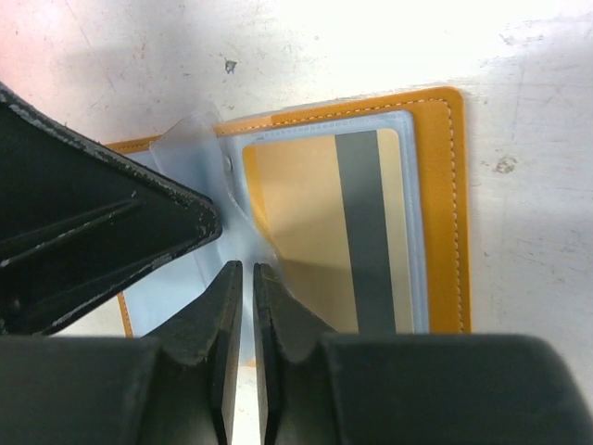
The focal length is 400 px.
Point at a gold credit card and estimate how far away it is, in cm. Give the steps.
Pixel: (324, 180)
Edge pixels: (271, 242), (406, 229)
Size in the image = sqrt((406 - 271)**2 + (242 - 229)**2) = 136 px
Actual size ~ 4.7 cm
Depth = focal length * actual size / size in the image = 400 * 4.7 / 136 = 13.8 cm
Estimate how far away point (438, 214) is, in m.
0.120
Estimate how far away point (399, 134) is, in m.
0.118
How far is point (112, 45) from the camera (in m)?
0.169
